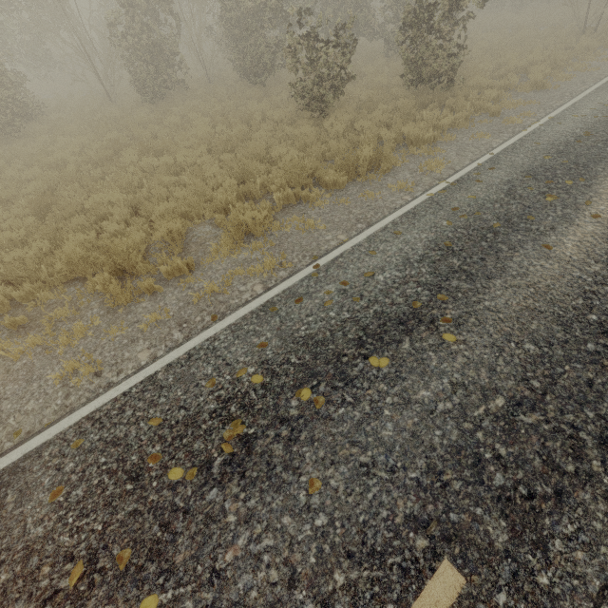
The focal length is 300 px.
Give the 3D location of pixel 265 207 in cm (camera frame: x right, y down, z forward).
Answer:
(-84, -211, 664)

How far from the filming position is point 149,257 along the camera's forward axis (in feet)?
20.5

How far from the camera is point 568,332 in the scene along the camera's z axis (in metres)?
3.57

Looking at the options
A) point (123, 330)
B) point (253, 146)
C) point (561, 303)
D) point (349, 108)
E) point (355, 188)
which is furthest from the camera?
point (349, 108)

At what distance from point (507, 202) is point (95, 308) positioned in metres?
7.75

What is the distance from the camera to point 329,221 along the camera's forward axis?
6418 millimetres

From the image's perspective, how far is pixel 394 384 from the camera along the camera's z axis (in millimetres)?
3385

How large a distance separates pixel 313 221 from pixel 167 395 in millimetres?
4177

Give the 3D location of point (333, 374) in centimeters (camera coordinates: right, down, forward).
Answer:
(35, 83, 358)

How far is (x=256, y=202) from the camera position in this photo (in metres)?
7.43

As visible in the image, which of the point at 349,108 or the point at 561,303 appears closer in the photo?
the point at 561,303

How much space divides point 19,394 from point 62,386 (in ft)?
1.94

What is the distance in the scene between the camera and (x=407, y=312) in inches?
162

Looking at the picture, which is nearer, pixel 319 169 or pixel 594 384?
pixel 594 384

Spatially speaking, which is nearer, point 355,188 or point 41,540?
point 41,540

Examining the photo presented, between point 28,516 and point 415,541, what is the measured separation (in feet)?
11.7

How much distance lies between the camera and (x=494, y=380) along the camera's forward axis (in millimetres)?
3273

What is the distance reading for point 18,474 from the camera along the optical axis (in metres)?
3.26

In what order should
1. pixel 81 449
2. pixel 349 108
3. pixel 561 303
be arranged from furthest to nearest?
pixel 349 108, pixel 561 303, pixel 81 449

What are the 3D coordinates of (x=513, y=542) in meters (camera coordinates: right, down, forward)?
(1.61, 1.84, 2.34)

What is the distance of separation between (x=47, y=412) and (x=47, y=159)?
11.1 metres

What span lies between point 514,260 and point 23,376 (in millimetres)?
7441

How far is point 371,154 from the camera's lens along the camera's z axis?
7238 mm
